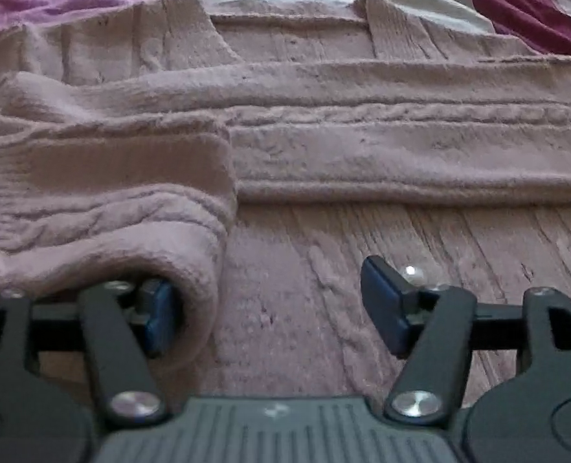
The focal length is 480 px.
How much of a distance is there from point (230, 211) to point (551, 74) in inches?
11.69

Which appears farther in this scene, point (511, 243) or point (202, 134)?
point (511, 243)

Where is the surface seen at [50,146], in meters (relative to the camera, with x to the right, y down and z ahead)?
(-0.103, -0.034, 0.190)

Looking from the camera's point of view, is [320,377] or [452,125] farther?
[452,125]

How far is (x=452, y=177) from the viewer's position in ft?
0.797

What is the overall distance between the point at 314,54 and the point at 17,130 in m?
0.193

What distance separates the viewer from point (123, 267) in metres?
0.139

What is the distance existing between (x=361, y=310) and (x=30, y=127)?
16.9 centimetres

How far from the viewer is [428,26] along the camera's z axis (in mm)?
343

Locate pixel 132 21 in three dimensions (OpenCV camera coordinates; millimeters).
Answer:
(-99, -133, 276)

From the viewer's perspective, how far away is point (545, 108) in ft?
1.003

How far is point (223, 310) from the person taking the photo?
7.23 inches

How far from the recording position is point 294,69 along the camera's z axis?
10.71 inches

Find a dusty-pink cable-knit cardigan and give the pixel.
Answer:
[334,132]

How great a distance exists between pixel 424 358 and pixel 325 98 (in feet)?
0.703

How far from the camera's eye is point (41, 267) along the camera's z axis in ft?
0.476

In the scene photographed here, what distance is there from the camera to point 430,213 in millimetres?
235

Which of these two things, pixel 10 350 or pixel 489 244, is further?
pixel 489 244
